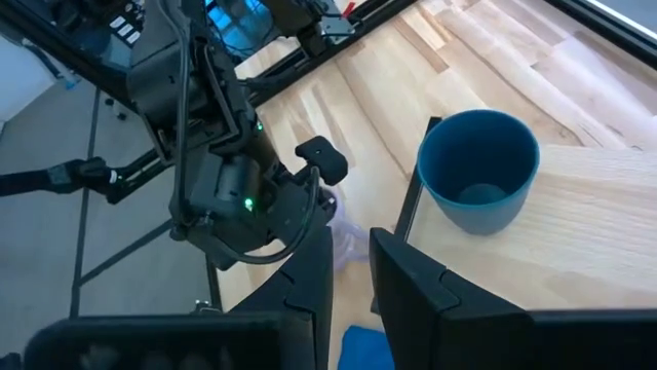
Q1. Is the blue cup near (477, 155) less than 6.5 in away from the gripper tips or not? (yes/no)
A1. no

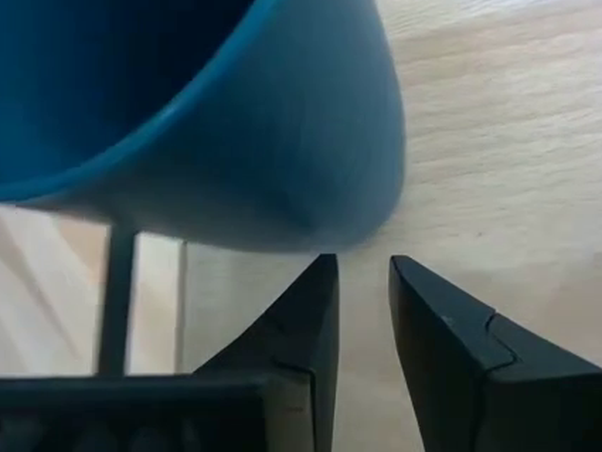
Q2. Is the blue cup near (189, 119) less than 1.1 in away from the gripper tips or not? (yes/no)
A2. no

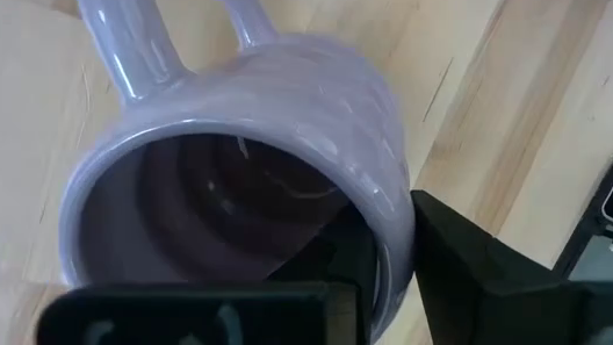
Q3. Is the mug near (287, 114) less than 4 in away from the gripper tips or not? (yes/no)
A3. yes

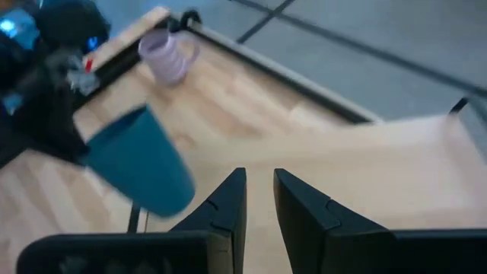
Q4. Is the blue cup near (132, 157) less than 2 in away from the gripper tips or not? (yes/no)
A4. no

